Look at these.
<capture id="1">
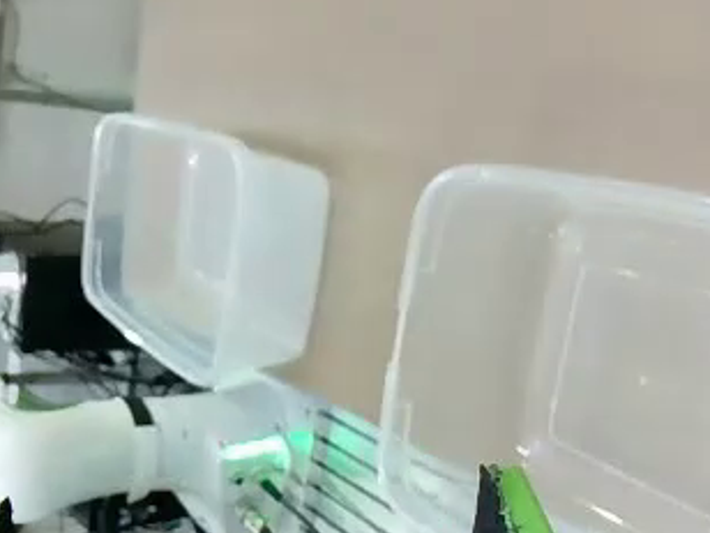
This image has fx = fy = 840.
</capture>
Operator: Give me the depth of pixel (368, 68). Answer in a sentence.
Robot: The camera sees pixel (368, 68) at a depth of 26.9 inches.
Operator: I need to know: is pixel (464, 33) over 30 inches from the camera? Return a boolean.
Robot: false
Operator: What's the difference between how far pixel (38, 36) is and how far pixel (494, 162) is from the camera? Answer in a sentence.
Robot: Pixel (38, 36) is more remote from the camera than pixel (494, 162) by 94.9 inches.
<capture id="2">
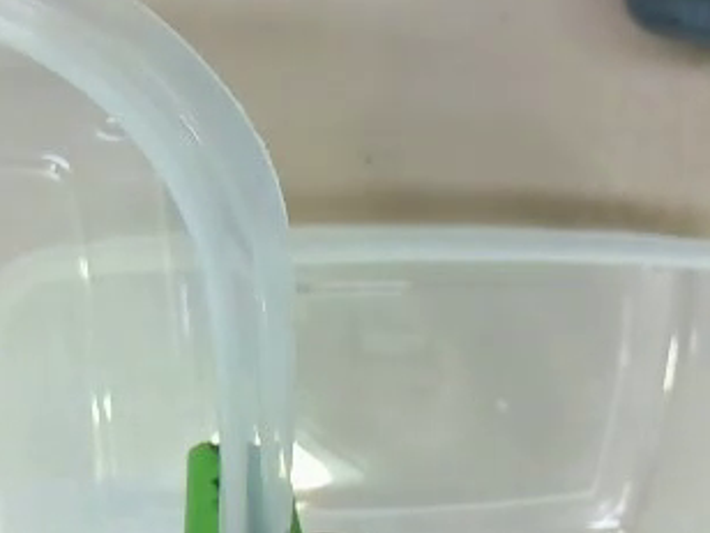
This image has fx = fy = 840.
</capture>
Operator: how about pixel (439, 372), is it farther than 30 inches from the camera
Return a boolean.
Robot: false
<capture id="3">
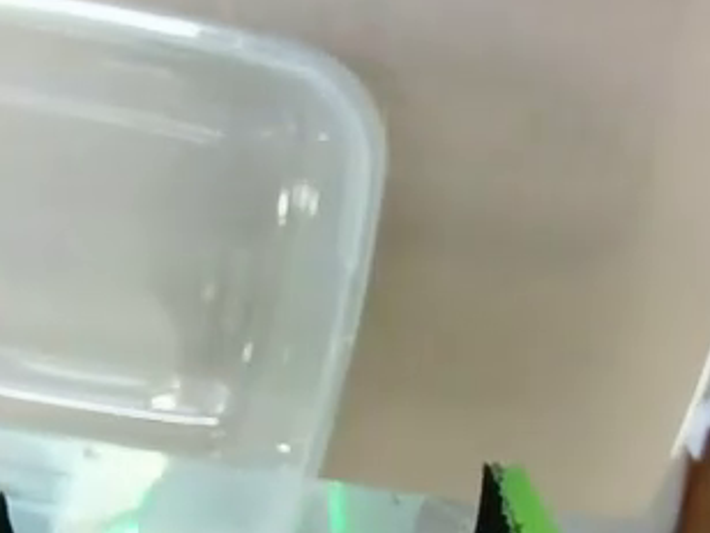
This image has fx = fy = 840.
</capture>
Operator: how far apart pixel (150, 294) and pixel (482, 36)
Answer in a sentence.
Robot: A straight line from pixel (150, 294) to pixel (482, 36) would be 7.1 inches long.
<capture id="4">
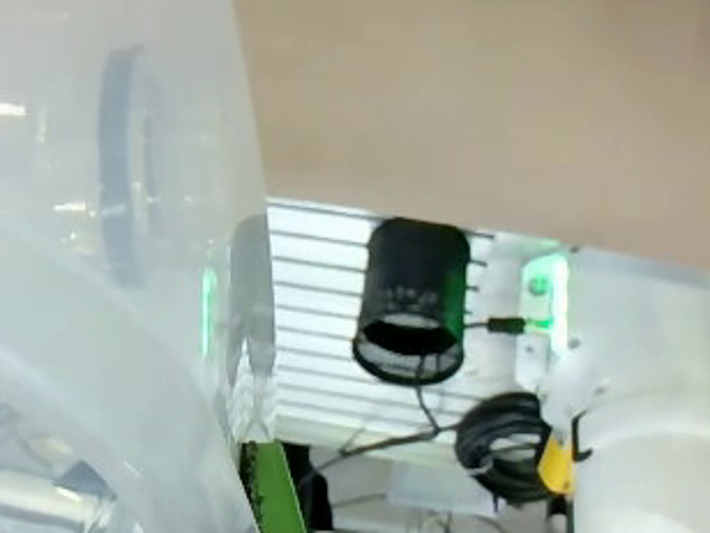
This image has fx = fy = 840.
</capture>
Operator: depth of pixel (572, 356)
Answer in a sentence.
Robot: Pixel (572, 356) appears at a camera distance of 21.8 inches.
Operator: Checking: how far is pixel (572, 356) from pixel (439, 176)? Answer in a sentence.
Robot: The estimated distance from pixel (439, 176) to pixel (572, 356) is 8.3 inches.
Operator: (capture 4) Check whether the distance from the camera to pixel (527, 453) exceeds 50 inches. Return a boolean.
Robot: false
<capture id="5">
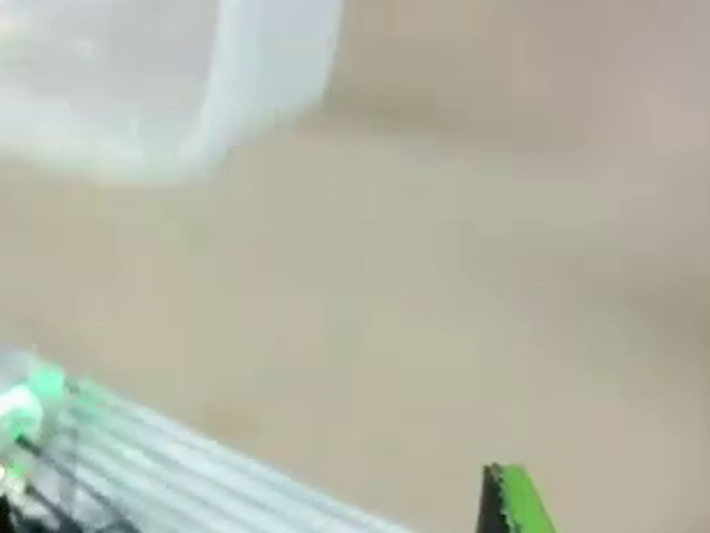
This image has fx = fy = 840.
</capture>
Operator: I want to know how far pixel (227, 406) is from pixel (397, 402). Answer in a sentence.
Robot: In the real scene, pixel (227, 406) and pixel (397, 402) are separated by 5.5 inches, point to point.
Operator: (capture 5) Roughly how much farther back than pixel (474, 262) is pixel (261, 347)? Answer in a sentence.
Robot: Compared with pixel (474, 262), pixel (261, 347) is farther from the lens by 3.3 inches.
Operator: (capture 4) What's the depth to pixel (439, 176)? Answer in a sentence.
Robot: Along the camera's viewing axis, pixel (439, 176) is 16.0 inches out.
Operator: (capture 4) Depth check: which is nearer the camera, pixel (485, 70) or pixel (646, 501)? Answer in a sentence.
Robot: Checking pixel (485, 70) against pixel (646, 501), the one with less depth is pixel (485, 70).
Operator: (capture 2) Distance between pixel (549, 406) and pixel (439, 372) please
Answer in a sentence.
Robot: Taking depth into account, pixel (549, 406) and pixel (439, 372) are 2.5 inches apart.
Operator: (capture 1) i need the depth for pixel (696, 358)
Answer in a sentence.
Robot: Pixel (696, 358) appears at a camera distance of 17.5 inches.
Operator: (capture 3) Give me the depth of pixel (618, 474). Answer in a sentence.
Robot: Along the camera's viewing axis, pixel (618, 474) is 16.3 inches out.
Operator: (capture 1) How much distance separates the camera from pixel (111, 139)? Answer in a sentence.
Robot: The depth of pixel (111, 139) is 34.6 inches.
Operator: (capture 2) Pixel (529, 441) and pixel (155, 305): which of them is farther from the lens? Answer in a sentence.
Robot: Of the two, pixel (529, 441) and pixel (155, 305), the farther is pixel (529, 441).
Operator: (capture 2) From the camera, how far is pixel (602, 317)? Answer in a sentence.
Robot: From the lens, pixel (602, 317) is about 15.5 inches away.
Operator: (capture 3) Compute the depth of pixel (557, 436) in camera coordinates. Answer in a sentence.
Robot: Pixel (557, 436) lies at roughly 15.8 inches from the camera.
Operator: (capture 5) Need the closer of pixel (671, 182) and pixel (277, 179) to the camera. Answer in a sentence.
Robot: Of pixel (671, 182) and pixel (277, 179), the shallower in depth is pixel (671, 182).
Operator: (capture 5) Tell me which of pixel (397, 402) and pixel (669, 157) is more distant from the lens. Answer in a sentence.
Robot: Comparing pixel (397, 402) with pixel (669, 157), the object at greater depth is pixel (397, 402).
